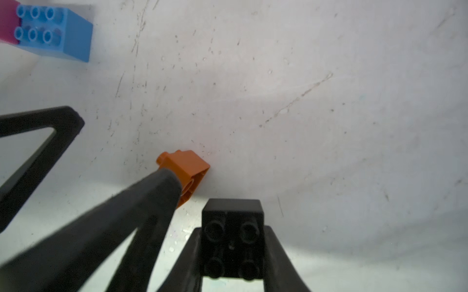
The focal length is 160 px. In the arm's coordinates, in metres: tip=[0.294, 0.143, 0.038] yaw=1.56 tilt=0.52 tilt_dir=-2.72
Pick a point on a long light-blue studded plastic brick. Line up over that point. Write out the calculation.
Long light-blue studded plastic brick: pixel (54, 32)
Where the gripper would land: (232, 236)
Offset right in the picture ≈ -0.138 m
Offset up in the picture ≈ 0.127 m
Picture right, in the arm's axes = (cos(yaw), sin(yaw)) = (cos(1.56), sin(1.56)) = (0.011, 1.000)
Picture up, in the arm's axes = (-sin(yaw), cos(yaw)) = (-1.000, 0.011)
Move = offset right × picture right + offset up × picture up = -0.138 × (0.011, 1.000) + 0.127 × (-1.000, 0.011) = (-0.129, -0.137) m
Goal = tip + move = (0.294, 0.143) + (-0.129, -0.137) = (0.165, 0.006) m
Distance to move = √((-0.129)² + (-0.137)²) = 0.188 m
Lined up to begin with (within 0.02 m)? 0.188 ≥ 0.02, so no
